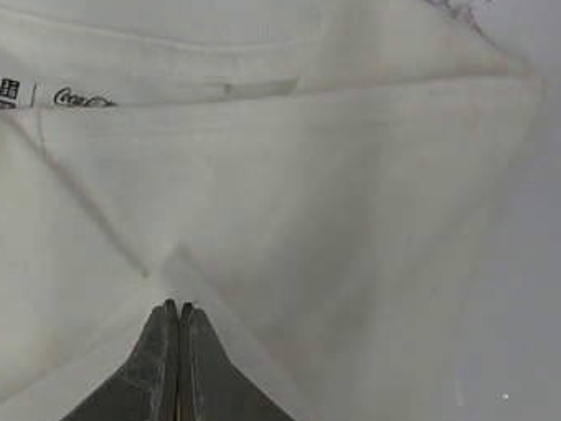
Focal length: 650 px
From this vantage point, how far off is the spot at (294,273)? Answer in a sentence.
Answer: Relative to the camera, the spot at (294,273) sits at a depth of 16.1 cm.
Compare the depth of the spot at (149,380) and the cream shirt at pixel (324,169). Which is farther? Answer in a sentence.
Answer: Of the spot at (149,380) and the cream shirt at pixel (324,169), the camera is farther from the cream shirt at pixel (324,169).
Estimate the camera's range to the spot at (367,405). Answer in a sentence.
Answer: The depth of the spot at (367,405) is 16.2 cm.
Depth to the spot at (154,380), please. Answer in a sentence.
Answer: The spot at (154,380) lies at roughly 9.7 cm from the camera.
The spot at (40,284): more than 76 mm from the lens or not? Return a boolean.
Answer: true
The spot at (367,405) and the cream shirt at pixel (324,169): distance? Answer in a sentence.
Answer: The distance separating the spot at (367,405) and the cream shirt at pixel (324,169) is roughly 5.9 cm.
